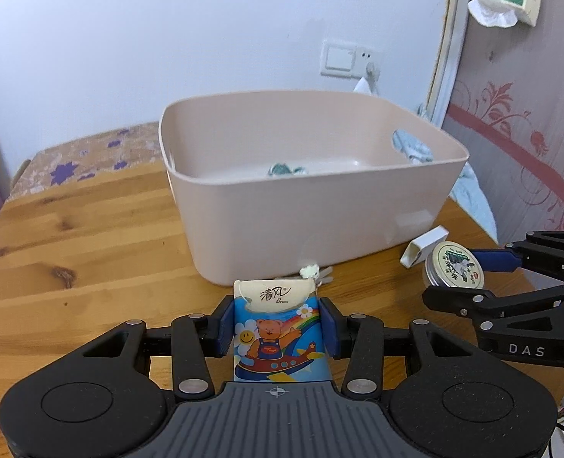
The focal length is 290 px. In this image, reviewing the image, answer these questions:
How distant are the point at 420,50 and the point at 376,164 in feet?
1.74

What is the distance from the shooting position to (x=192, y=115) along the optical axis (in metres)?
0.30

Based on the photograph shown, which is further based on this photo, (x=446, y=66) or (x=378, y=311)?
(x=446, y=66)

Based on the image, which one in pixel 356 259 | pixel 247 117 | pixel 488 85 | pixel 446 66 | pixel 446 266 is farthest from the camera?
pixel 446 66

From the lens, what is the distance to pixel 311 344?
0.13 m

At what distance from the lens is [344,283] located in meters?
0.26

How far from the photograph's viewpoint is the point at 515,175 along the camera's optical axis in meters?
0.55

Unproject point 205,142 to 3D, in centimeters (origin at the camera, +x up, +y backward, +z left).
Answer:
(10.8, -33.7, 9.4)

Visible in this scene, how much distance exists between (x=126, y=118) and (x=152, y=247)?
0.39 metres

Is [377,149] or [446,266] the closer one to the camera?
[446,266]

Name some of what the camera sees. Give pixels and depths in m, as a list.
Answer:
- blue tissue pack (278,328): 0.133 m
- floral mat (87,160): 0.412 m
- beige bin (278,221): 0.198 m

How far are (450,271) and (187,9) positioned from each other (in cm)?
58.8

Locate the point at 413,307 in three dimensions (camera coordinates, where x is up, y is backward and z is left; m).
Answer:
(-0.074, -0.246, -0.126)

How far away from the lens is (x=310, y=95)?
34.6 cm

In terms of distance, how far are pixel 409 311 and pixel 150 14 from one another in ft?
2.04

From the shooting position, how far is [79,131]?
472 millimetres

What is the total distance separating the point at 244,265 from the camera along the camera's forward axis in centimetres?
22.4

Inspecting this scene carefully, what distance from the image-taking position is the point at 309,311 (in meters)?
0.14
